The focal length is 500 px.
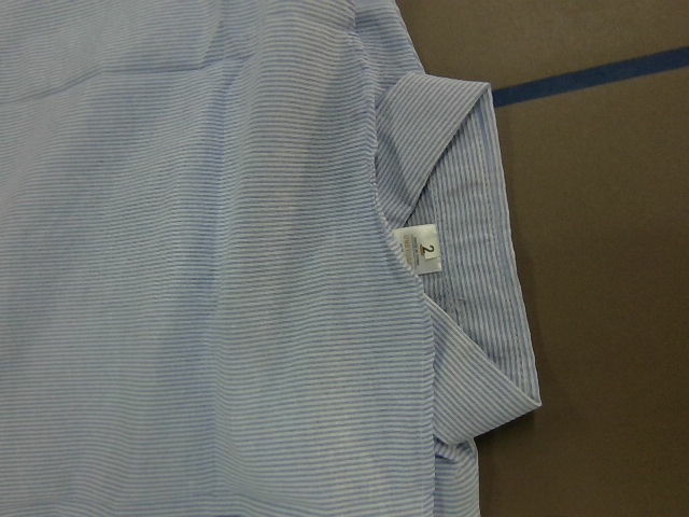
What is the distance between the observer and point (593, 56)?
9.88 inches

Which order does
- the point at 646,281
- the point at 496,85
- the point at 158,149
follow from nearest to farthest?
the point at 646,281, the point at 496,85, the point at 158,149

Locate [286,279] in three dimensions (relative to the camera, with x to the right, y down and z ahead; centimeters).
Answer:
(-3.3, 1.2, 27.5)

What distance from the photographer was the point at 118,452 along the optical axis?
11.51 inches

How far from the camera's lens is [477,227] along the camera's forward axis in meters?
0.257

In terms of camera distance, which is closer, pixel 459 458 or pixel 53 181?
pixel 459 458

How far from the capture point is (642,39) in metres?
0.245

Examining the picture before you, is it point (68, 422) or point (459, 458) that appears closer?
point (459, 458)

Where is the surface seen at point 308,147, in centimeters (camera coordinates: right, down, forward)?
(-2.1, -6.2, 28.0)

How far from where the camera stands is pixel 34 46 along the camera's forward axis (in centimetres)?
36.2

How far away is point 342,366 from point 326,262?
0.056 m

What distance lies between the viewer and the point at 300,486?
9.88 inches

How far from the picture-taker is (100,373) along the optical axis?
304mm

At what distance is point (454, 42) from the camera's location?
273 millimetres

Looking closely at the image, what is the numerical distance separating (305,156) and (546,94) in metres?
0.131

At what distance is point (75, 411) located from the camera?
0.305 m

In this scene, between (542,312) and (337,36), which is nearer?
(542,312)

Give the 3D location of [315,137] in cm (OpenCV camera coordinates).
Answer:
(-1.7, -6.8, 28.1)

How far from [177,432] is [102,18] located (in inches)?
11.06

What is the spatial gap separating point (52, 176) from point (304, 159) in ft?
0.604

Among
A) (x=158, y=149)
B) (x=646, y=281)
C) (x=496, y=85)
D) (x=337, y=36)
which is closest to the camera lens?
(x=646, y=281)

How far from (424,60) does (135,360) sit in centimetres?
24.3

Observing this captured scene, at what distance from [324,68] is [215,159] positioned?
84 millimetres
